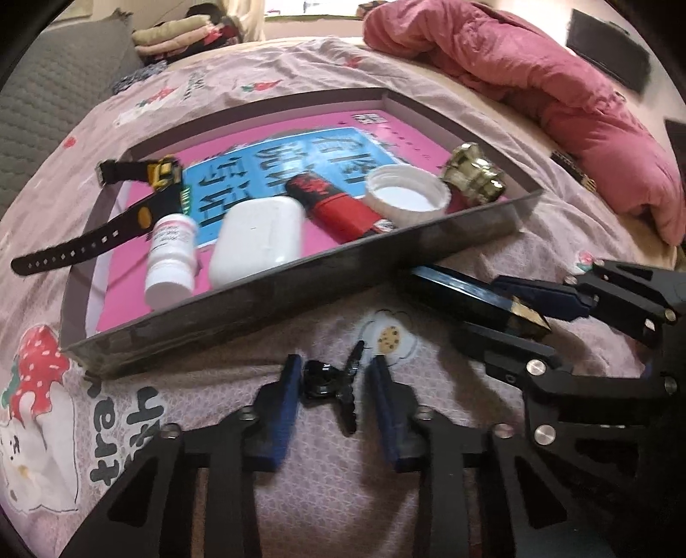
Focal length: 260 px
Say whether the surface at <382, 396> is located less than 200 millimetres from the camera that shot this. yes
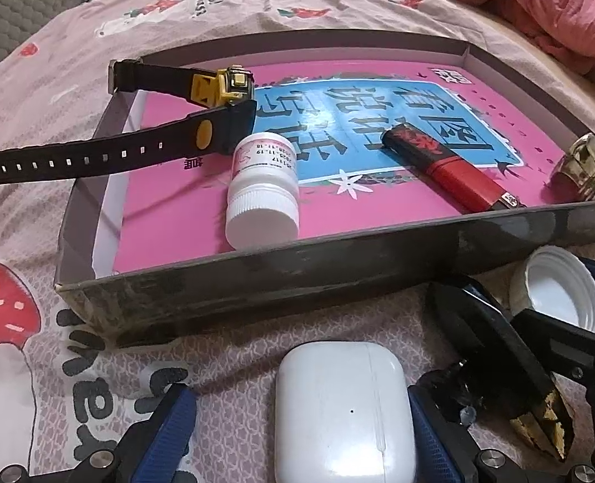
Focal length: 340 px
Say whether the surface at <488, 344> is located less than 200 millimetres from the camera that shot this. yes
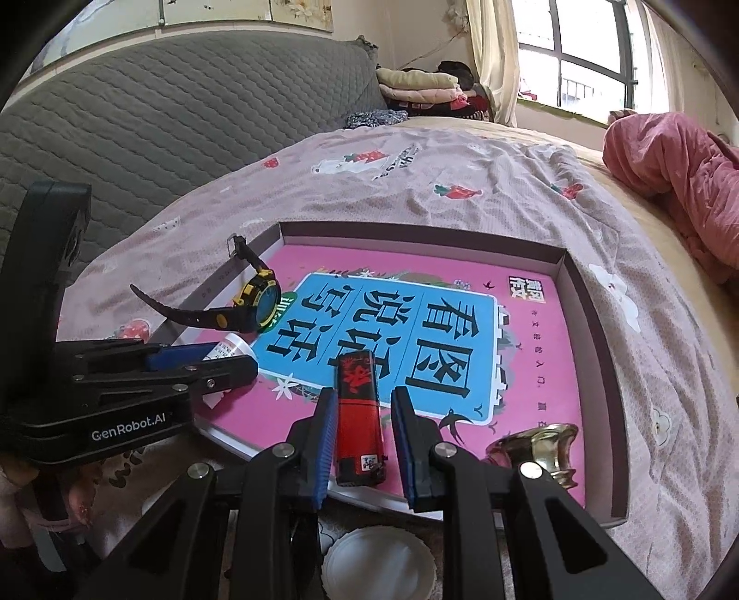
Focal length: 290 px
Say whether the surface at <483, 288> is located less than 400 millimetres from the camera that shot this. yes
